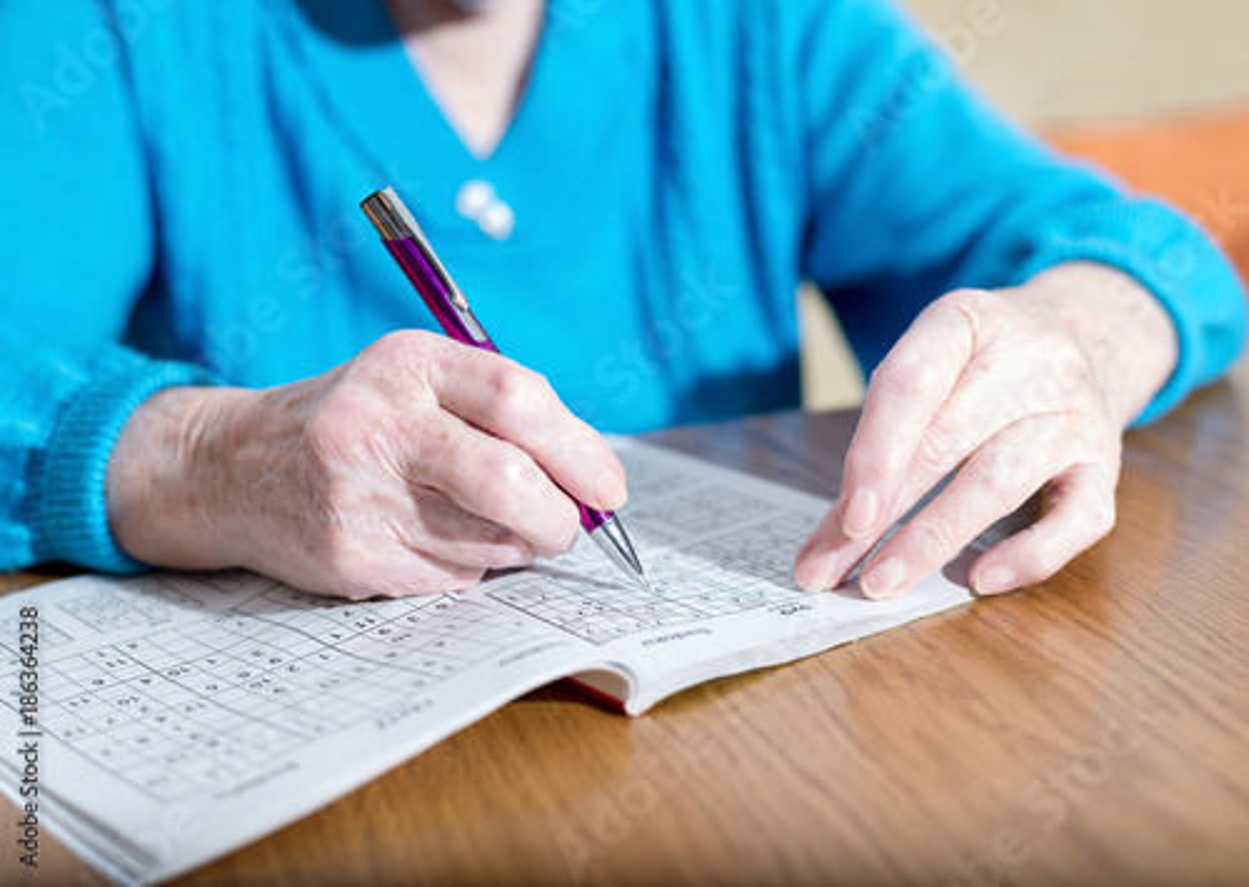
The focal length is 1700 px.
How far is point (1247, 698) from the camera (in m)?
0.41
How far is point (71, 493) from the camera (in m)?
0.50
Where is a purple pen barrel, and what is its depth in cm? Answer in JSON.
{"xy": [470, 333], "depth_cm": 47.2}
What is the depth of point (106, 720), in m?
0.41
